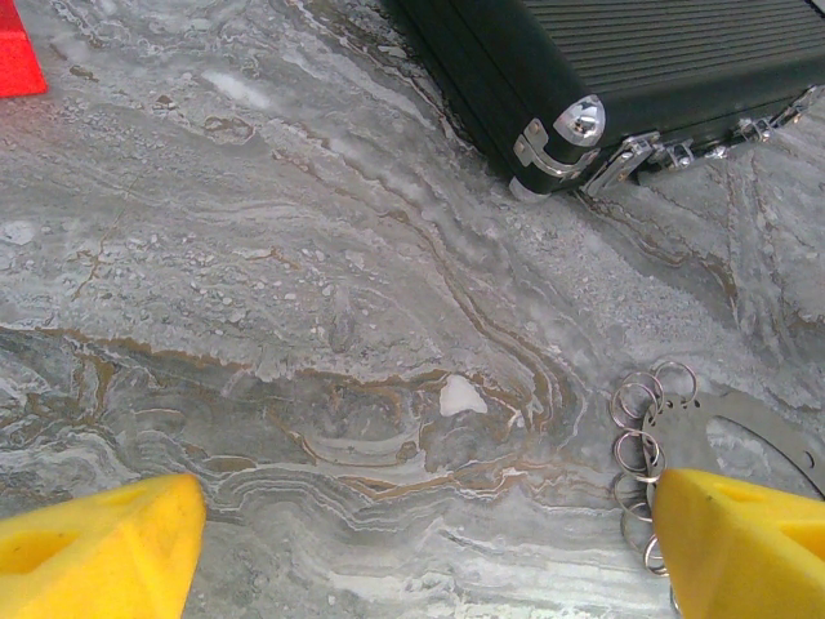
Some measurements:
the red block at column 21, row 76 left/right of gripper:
left
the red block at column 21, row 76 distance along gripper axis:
0.146 m
